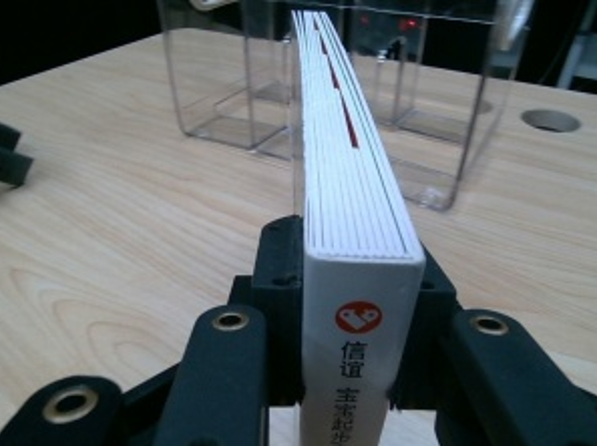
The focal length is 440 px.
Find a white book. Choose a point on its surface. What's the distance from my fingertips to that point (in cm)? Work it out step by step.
Where the fingertips would meet: pixel (333, 266), depth ≈ 11.2 cm
White book: pixel (362, 270), depth ≈ 6.5 cm
Forward = object depth - fingertip depth = 6.5 - 11.2 = -4.7 cm
Right of the fingertips ≈ 0.1 cm
Down from the fingertips ≈ -0.2 cm
Straight-line distance = sqrt(forward^2 + right^2 + down^2) = sqrt((-4.7)^2 + 0.1^2 + (-0.2)^2) = 4.7 cm
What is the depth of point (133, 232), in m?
0.282
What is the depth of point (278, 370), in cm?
8.2
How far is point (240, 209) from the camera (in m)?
0.298
